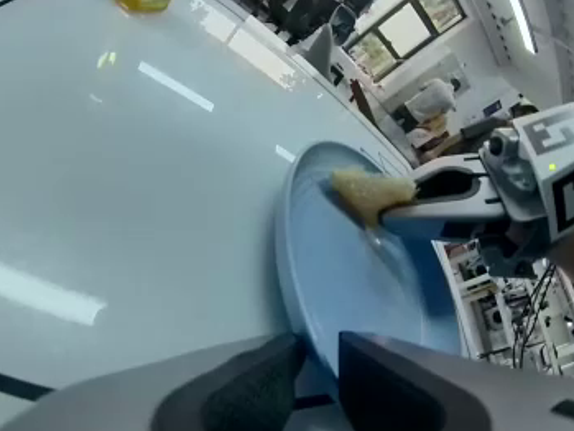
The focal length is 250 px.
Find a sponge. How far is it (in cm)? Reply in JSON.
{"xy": [365, 191], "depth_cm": 21.1}
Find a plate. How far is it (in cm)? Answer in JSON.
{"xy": [347, 277], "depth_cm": 17.3}
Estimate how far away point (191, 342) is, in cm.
9.7
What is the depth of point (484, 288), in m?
2.18
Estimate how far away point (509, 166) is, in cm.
16.9
